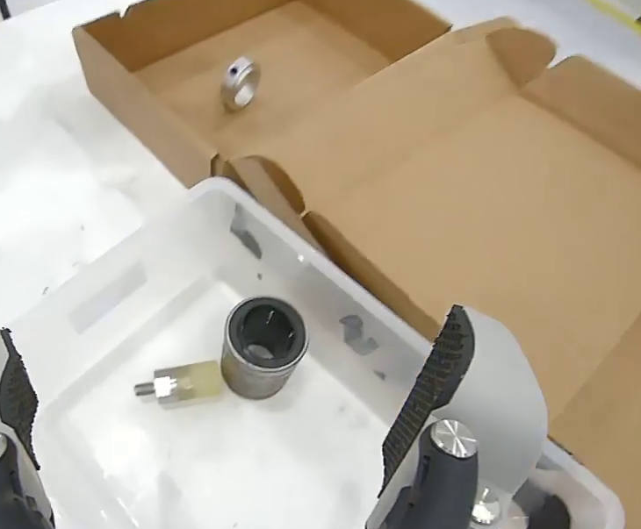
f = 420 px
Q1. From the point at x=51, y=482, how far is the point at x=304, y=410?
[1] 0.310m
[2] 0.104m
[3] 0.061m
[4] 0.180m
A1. [4] 0.180m

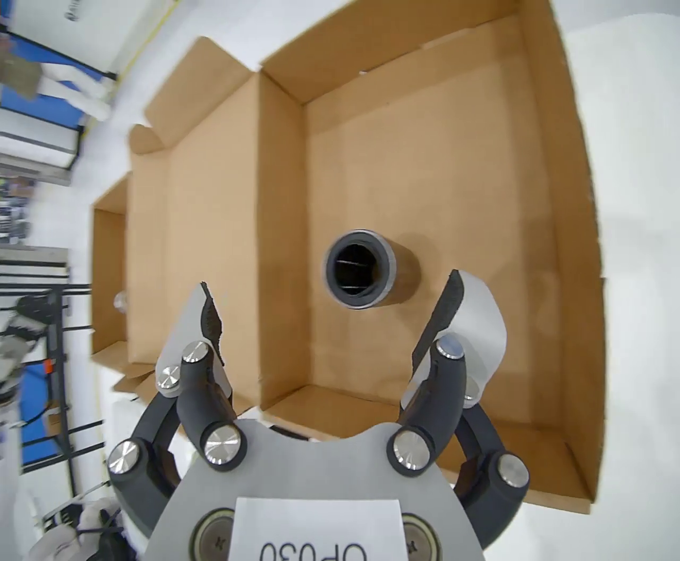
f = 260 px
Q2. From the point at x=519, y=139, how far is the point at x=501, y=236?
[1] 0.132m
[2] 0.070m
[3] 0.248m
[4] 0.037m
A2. [2] 0.070m

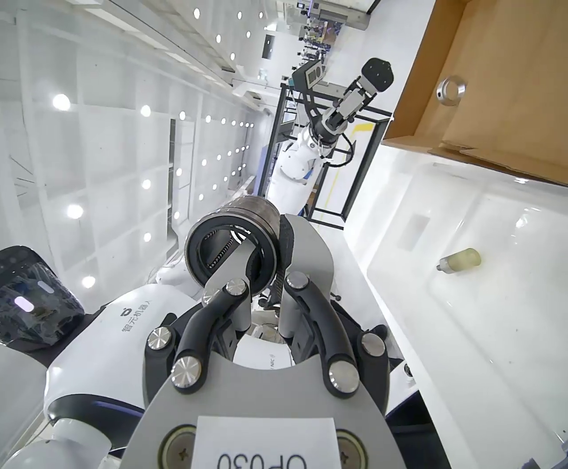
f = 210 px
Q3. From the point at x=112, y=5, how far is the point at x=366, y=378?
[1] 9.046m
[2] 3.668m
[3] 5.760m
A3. [2] 3.668m

